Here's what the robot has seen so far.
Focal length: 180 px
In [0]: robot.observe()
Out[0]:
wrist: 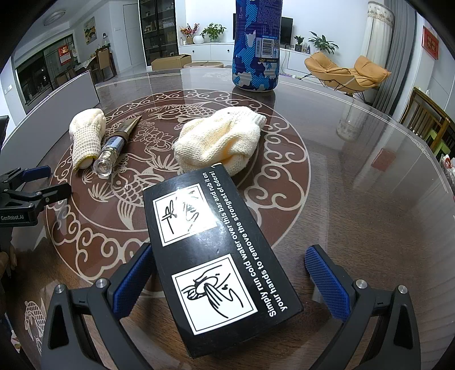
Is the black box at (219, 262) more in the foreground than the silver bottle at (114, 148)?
Yes.
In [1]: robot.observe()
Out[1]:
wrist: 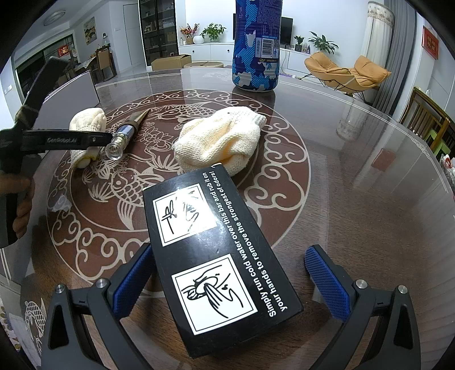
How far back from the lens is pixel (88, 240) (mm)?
Pixel (88, 240) has a depth from the camera of 117 mm.
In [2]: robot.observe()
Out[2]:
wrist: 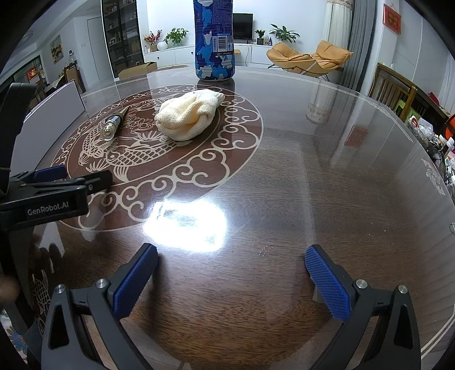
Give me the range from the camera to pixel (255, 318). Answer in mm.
Looking through the camera, pixel (255, 318) is about 92 mm away.
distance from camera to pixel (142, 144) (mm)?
Relative to the camera, pixel (142, 144) sits at a depth of 194 mm.
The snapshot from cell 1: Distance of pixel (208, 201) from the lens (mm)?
Pixel (208, 201) appears at a camera distance of 107 mm.
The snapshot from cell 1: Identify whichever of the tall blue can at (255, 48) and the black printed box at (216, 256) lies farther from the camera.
Seen from the camera, of the tall blue can at (255, 48) and the black printed box at (216, 256) the further one is the tall blue can.
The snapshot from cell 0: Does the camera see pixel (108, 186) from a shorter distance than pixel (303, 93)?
Yes.
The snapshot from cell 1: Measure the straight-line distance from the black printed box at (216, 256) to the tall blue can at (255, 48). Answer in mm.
Measured point to point, the black printed box at (216, 256) and the tall blue can at (255, 48) are 305 mm apart.
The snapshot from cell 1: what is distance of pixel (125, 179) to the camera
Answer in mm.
From where the picture was taken, pixel (125, 179) is about 159 mm away.
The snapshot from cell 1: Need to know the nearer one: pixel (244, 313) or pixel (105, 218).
Weighing pixel (244, 313) against pixel (105, 218) for camera distance, the nearer is pixel (244, 313).
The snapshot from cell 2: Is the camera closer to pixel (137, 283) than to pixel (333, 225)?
Yes.
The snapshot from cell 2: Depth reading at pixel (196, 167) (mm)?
Pixel (196, 167) appears at a camera distance of 170 mm.
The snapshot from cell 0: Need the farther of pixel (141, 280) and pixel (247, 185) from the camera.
For pixel (141, 280) versus pixel (247, 185), the deeper object is pixel (247, 185).
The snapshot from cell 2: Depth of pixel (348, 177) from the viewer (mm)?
Measured from the camera, pixel (348, 177) is 166 mm away.
